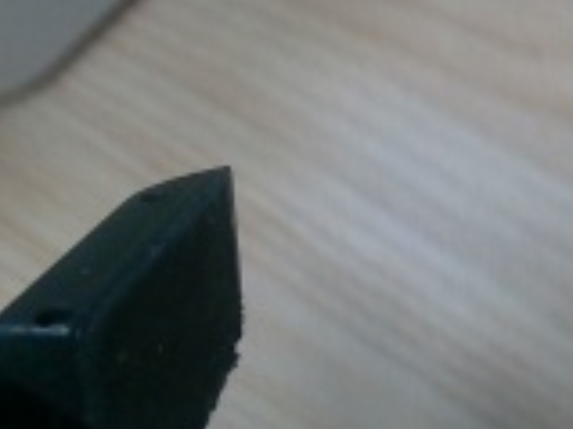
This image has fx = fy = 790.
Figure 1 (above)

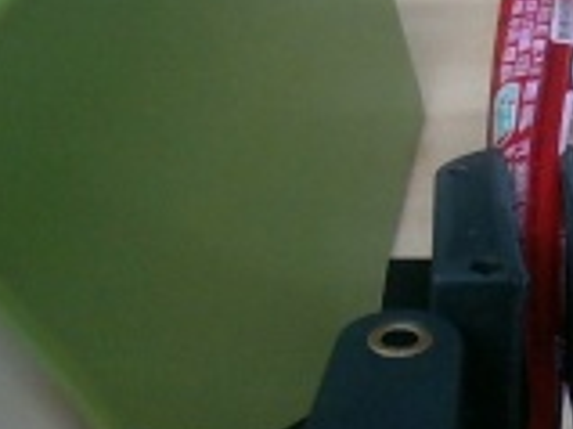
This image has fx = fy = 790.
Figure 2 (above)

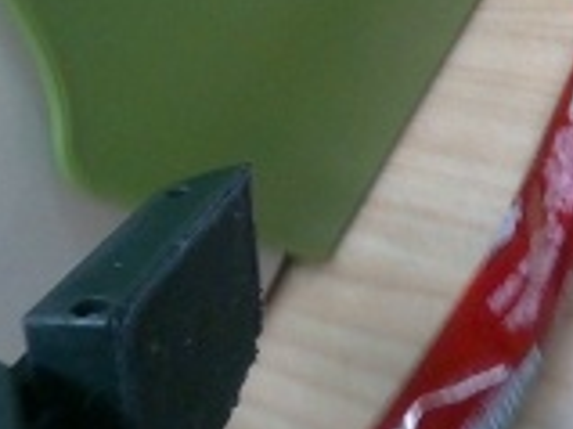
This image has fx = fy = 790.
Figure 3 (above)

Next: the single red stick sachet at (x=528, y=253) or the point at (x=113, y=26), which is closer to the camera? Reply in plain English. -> The point at (x=113, y=26).
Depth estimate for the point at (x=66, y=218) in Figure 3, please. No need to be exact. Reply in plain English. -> I'd say 5 inches.
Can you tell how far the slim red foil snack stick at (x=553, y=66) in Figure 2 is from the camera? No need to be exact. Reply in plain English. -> Somewhere near 4 inches.
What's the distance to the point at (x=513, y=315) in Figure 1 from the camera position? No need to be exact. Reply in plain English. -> The point at (x=513, y=315) in Figure 1 sits about 6 inches away.
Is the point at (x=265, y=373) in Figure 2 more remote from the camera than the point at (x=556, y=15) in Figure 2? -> Yep
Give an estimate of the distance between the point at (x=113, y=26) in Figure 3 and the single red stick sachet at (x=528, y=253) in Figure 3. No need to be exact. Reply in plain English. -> Around 3 inches, point to point.
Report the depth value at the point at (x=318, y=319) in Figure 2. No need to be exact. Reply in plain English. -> It's about 7 inches away.
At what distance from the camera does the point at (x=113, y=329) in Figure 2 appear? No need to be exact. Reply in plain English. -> Roughly 4 inches.
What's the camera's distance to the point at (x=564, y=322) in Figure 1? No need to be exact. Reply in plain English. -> I'd estimate 6 inches.
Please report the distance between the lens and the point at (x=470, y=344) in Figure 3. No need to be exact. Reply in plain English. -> Depth: 5 inches.
